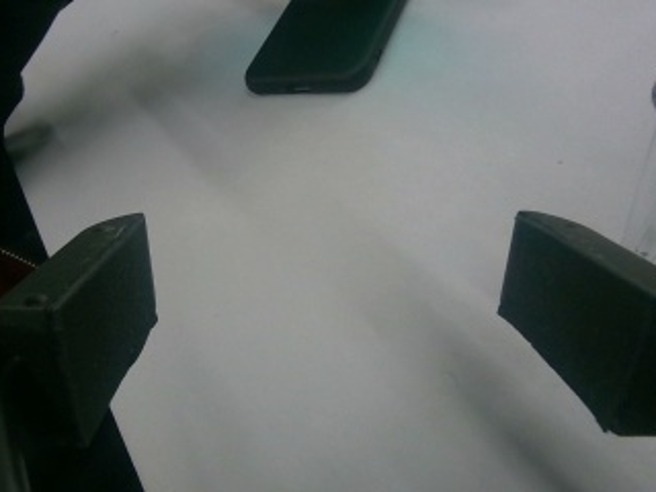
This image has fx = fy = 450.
Which is at a greater distance from the camera, the spot at pixel <597, 136> or the spot at pixel <259, 80>? Tell me briefly.

the spot at pixel <259, 80>

Depth estimate for the spot at pixel <238, 76>, please. Answer in a sentence.

I'd estimate 27.1cm.

need distance the spot at pixel <251, 130> to the spot at pixel <597, 136>
Answer in a sentence.

I get 15.7cm.

closer to camera: the spot at pixel <220, 380> or the spot at pixel <296, 138>? Tell me briefly.

Should be the spot at pixel <220, 380>.

Camera-to-spot at pixel <251, 130> range? Answer in a sentence.

It's 23.7cm away.

How far is the spot at pixel <259, 80> from the spot at pixel <331, 72>? Tell me briefly.

Best guess: 4.5cm.

